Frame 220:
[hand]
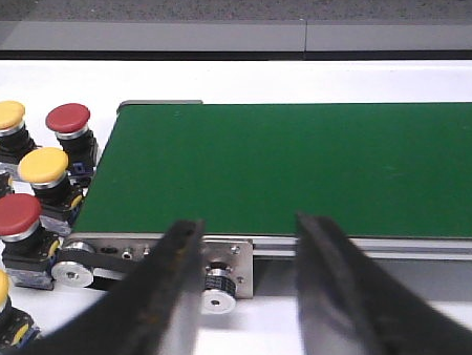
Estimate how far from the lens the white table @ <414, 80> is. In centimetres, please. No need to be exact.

roughly 59 centimeters

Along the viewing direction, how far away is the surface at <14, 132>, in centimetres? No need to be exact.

roughly 47 centimeters

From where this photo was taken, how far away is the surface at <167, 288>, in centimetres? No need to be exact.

roughly 9 centimeters

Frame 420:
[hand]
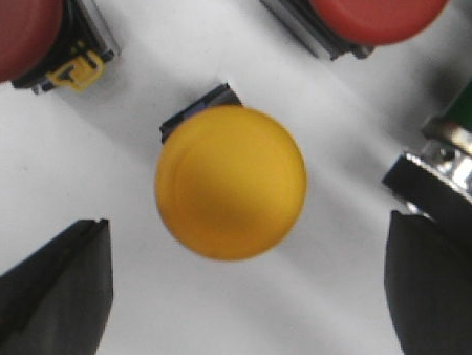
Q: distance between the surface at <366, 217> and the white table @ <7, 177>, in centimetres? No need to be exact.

roughly 14 centimeters

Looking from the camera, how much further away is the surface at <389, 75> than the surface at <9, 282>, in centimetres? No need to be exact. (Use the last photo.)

roughly 11 centimeters

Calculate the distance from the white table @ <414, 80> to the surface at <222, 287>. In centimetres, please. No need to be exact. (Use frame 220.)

roughly 37 centimeters

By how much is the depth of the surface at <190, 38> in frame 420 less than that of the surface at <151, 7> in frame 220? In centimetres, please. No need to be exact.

41 centimeters

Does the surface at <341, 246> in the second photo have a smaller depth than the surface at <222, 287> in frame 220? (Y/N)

Y

